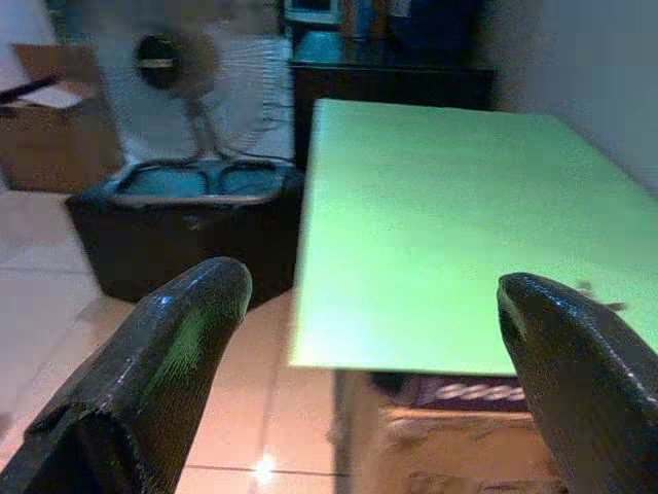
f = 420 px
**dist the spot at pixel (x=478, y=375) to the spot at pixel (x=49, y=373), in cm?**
Around 95.7 centimeters.

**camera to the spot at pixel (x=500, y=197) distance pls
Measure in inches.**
Roughly 20.6 inches.

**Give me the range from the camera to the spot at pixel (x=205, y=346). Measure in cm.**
It's 7.9 centimeters away.

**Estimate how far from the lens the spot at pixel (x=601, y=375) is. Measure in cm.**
Maybe 6.5 centimeters.

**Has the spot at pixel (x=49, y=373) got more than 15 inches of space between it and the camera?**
yes

